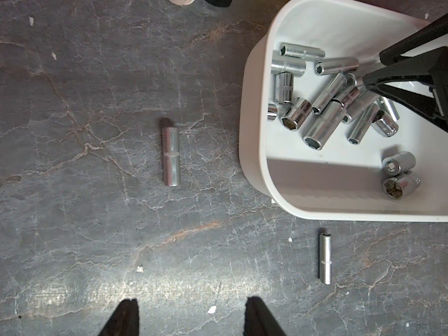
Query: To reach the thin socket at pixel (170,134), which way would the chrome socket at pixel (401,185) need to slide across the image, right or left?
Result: left
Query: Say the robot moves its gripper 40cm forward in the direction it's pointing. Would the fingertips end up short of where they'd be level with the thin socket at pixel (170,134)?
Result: no
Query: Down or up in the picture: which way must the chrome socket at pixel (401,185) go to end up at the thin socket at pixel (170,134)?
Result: up
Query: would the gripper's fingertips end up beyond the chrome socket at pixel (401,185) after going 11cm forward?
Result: no
